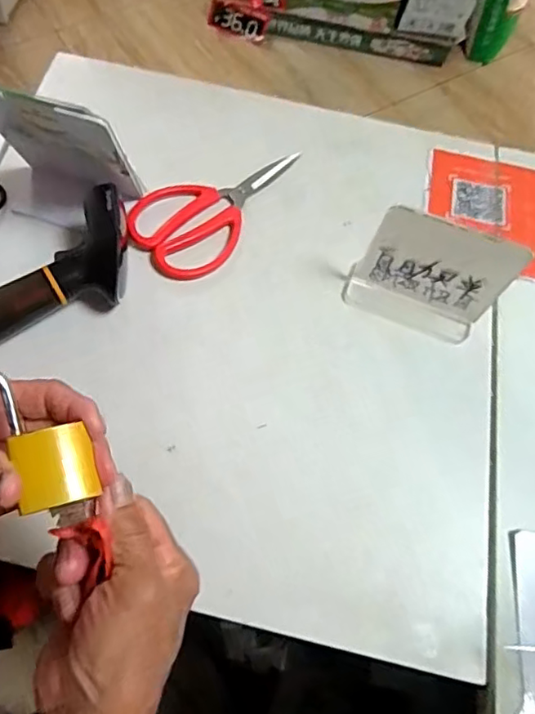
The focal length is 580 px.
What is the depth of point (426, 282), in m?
0.45
